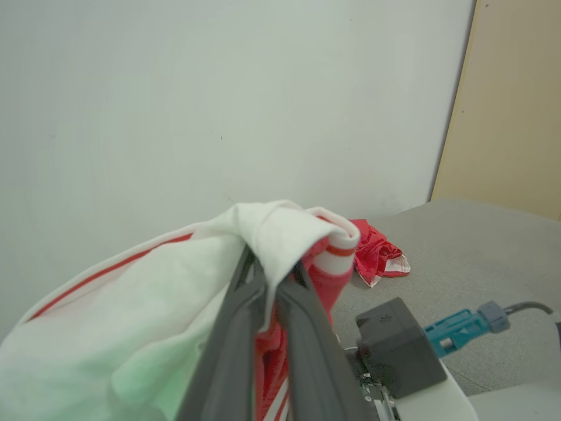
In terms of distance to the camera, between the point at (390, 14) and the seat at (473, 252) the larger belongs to the point at (390, 14).
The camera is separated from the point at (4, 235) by 471 mm.
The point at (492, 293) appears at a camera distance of 538 mm.
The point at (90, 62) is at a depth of 503 mm.
